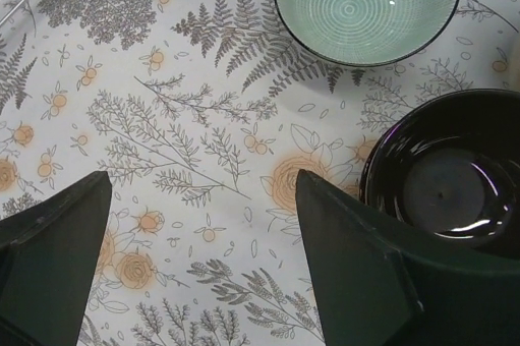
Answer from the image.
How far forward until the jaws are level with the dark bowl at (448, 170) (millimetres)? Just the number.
52

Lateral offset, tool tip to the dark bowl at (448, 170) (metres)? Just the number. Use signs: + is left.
-0.146

